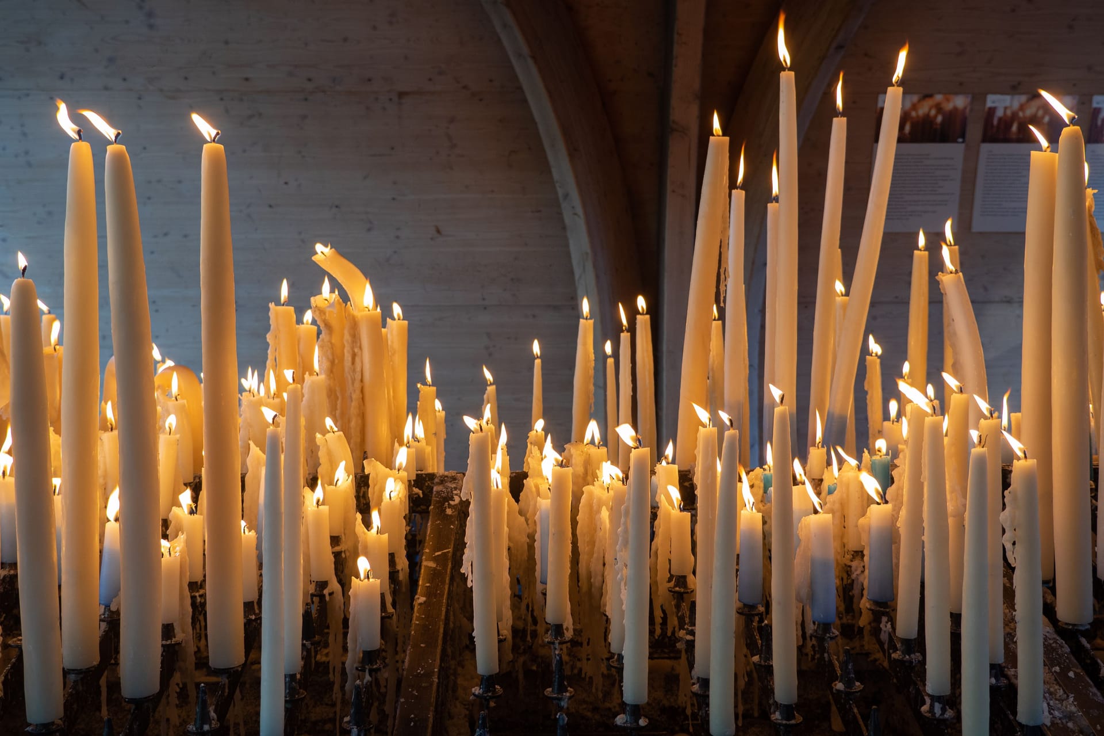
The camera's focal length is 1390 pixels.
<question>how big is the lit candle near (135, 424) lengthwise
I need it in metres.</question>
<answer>Probably 0.370 metres.</answer>
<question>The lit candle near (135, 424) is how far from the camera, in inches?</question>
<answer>35.7 inches, roughly.</answer>
